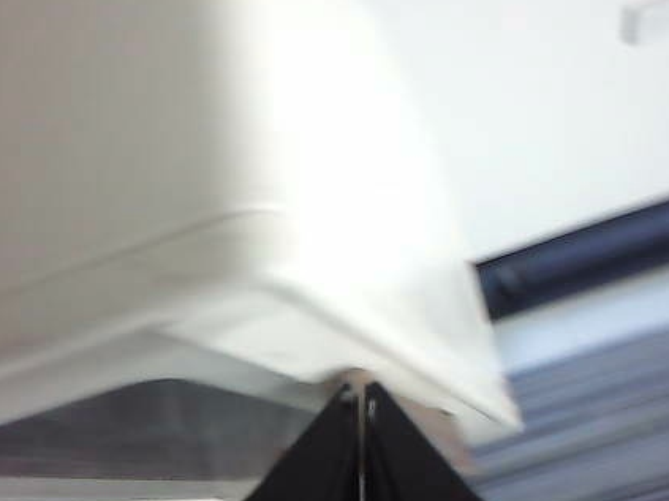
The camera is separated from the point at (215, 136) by 133 millimeters.
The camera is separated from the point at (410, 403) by 251 millimeters.
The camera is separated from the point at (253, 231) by 126 millimeters.
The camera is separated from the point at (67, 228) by 138 millimeters.
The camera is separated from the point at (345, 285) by 153 millimeters.
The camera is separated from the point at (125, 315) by 130 millimeters.
